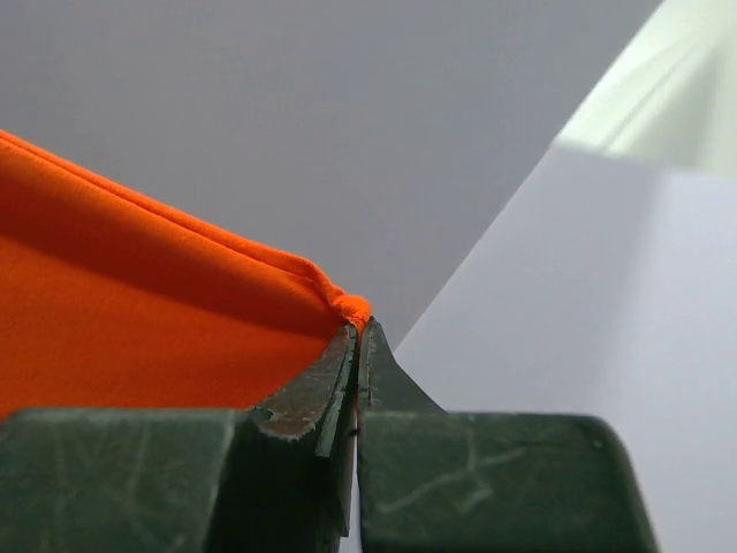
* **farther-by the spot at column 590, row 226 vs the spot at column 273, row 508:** 58 cm.
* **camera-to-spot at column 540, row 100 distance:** 72 cm.
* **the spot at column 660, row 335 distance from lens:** 48 cm.
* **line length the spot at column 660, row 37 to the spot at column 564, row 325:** 52 cm.
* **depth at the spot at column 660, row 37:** 73 cm.
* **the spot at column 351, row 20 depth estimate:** 65 cm.
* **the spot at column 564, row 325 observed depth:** 58 cm.
